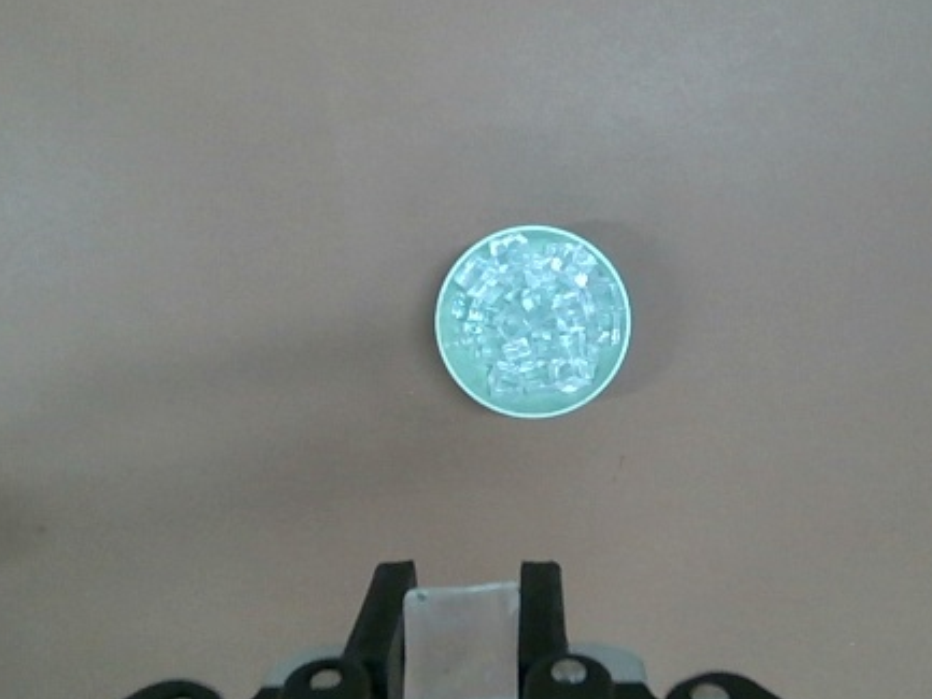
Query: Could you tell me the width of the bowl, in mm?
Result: about 135 mm
